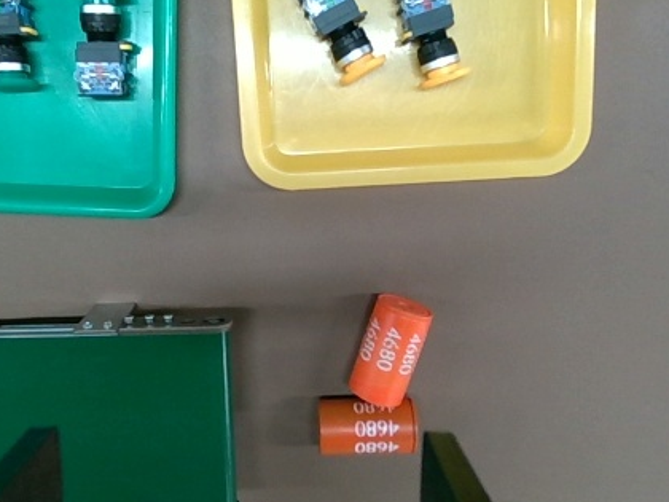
Tell me which of the spot at pixel (411, 469) and the spot at pixel (333, 180) is more distant from the lens.
[1] the spot at pixel (411, 469)
[2] the spot at pixel (333, 180)
[1]
Range to the spot at pixel (464, 40)?
[1] 47.8 centimetres
[2] 25.7 centimetres
[1]
Let me know the depth of the spot at pixel (238, 324).
[1] 51.7 centimetres
[2] 24.1 centimetres
[1]
The spot at pixel (333, 180) is how far from the spot at pixel (411, 469)?
[1] 27.0 centimetres
[2] 45.4 centimetres
[3] 76.2 centimetres
[4] 16.1 centimetres
[1]
Can you see whether the spot at pixel (11, 458) or the spot at pixel (456, 32) is farther from the camera?
[1] the spot at pixel (456, 32)
[2] the spot at pixel (11, 458)
[1]
I want to know how far the spot at pixel (163, 314) is from the camera.
[1] 50.9 centimetres
[2] 71.5 centimetres
[1]
